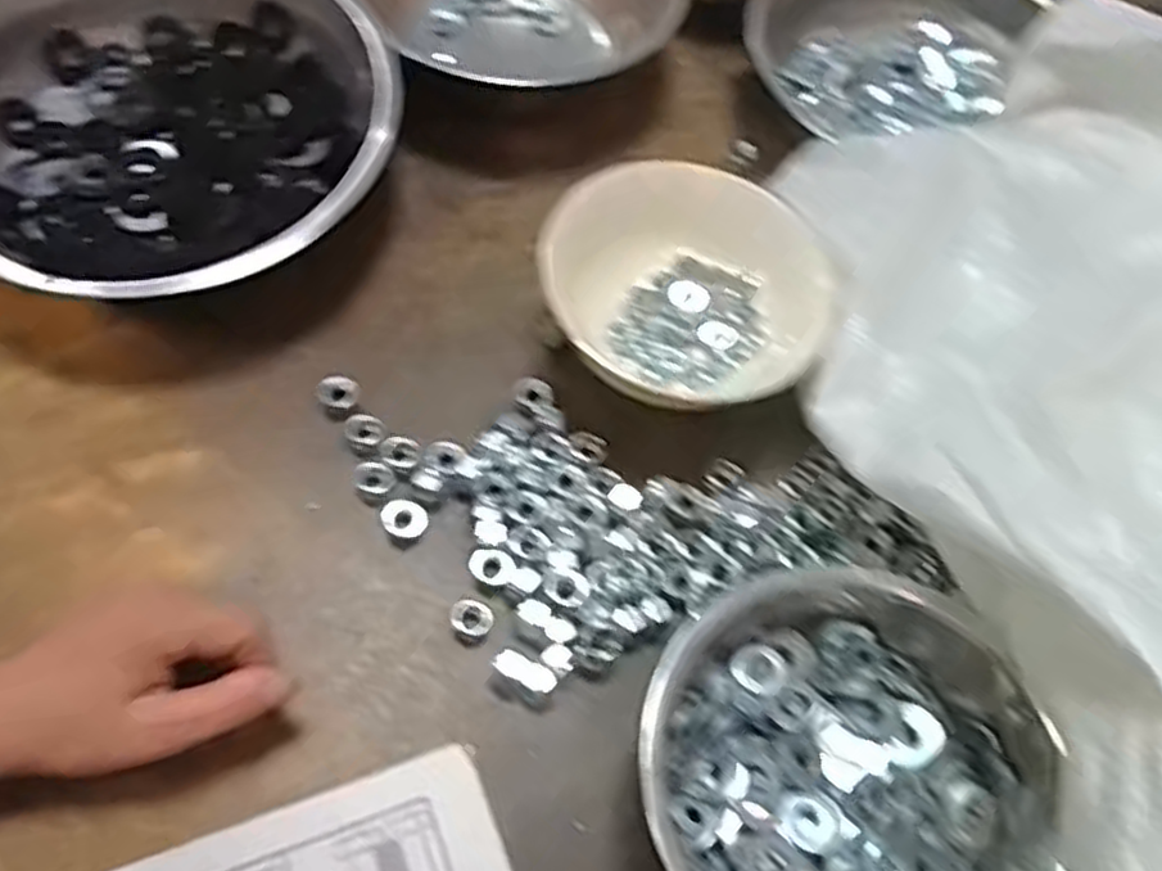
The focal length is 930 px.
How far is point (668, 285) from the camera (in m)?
0.452
